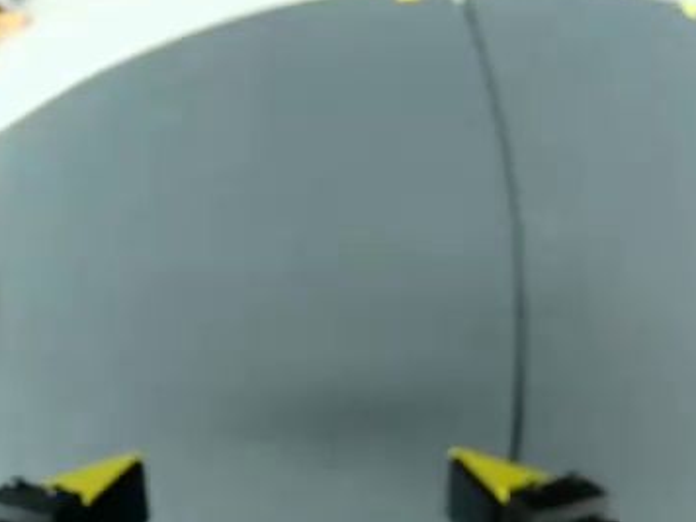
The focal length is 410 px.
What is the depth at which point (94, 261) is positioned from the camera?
0.295 m

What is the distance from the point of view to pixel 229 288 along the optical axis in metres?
0.261

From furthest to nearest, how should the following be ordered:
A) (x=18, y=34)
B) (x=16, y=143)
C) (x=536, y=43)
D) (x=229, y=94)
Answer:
(x=18, y=34) → (x=16, y=143) → (x=229, y=94) → (x=536, y=43)

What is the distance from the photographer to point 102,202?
1.001 ft

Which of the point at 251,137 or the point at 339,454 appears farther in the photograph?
the point at 251,137

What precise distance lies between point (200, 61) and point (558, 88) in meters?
0.277

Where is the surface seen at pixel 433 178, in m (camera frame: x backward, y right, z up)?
(-0.245, 0.052, 0.050)

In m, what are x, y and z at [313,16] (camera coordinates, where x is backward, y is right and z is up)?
(-0.292, -0.021, 0.196)

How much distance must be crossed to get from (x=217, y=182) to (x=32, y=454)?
1.026 feet

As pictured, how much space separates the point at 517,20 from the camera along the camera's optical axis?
0.832ft

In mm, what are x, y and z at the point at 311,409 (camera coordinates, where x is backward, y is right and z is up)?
(-233, -20, -87)

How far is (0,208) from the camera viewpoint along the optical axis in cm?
35.3

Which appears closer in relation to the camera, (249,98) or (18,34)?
(249,98)

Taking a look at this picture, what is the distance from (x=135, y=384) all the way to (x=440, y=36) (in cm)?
33.4

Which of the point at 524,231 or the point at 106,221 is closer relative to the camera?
the point at 524,231

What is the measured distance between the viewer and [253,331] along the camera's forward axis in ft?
0.824

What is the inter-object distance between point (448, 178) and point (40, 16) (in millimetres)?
2988

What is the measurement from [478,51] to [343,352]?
22.2 cm

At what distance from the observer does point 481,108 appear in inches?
9.71

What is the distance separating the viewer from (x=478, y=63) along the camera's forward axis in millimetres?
253

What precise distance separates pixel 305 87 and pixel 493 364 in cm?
21.9

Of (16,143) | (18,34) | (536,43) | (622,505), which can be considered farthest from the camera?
(18,34)

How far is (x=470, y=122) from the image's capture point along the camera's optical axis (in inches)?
9.70
